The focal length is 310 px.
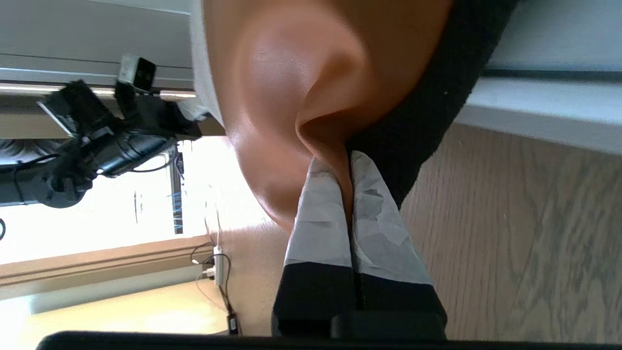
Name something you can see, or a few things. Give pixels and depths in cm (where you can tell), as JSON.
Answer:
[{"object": "cushion", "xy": [291, 73]}, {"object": "power strip", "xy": [218, 267], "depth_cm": 147.8}]

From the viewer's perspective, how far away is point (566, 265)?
218 mm

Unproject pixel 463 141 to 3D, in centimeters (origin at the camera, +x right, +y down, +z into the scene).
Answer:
(13.7, -3.2, 28.2)

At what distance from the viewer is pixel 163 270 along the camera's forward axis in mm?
1505

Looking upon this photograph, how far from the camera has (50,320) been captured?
1.302m

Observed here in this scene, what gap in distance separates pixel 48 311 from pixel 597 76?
1858mm

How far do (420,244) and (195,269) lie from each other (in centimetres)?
145.8

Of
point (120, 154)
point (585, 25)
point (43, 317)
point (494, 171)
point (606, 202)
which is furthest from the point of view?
point (43, 317)

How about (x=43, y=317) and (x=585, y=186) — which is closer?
(x=585, y=186)

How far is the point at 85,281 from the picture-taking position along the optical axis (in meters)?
1.382

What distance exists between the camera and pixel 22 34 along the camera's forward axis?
1.490ft

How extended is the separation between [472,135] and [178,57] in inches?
19.60

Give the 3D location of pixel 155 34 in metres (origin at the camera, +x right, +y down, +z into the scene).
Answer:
(-0.264, -0.239, 0.526)

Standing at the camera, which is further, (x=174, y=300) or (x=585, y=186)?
(x=174, y=300)

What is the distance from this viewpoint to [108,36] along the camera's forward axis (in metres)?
0.500

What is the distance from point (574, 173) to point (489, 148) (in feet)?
0.210

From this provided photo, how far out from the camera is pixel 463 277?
11.66 inches

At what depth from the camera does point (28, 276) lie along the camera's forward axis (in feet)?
4.316
